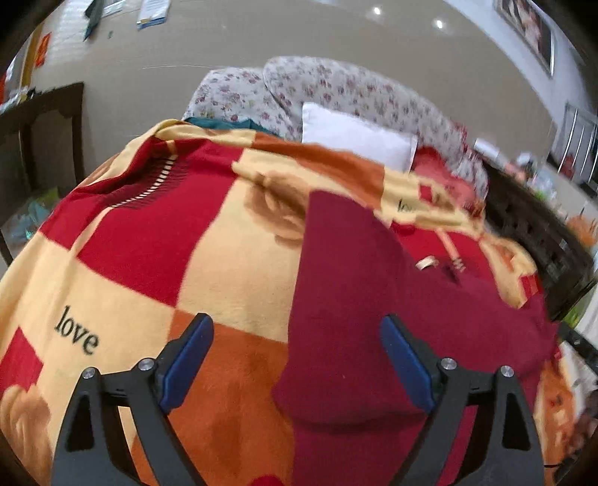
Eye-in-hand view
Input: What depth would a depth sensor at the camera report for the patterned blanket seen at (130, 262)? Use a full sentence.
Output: From where the picture was taken, the patterned blanket seen at (130, 262) is about 15.5 centimeters away.
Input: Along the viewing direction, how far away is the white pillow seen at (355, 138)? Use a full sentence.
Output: From where the picture was taken, the white pillow seen at (355, 138) is about 62.3 centimeters away.
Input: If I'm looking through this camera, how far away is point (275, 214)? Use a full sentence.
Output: The distance from the camera to point (275, 214) is 24.2 centimeters.
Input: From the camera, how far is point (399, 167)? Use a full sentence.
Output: The camera depth at point (399, 167) is 66.2 centimeters.
